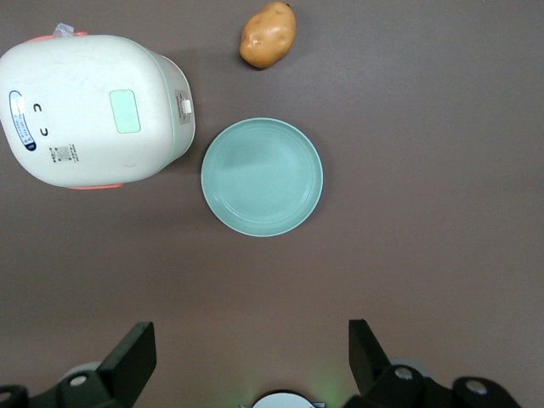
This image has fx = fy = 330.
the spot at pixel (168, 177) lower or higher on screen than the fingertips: higher
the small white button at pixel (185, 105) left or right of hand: left
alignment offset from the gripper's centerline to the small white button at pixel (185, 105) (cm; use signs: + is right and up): [-11.4, 14.9]
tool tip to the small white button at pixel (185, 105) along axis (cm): 30.9
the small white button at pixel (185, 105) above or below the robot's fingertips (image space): above
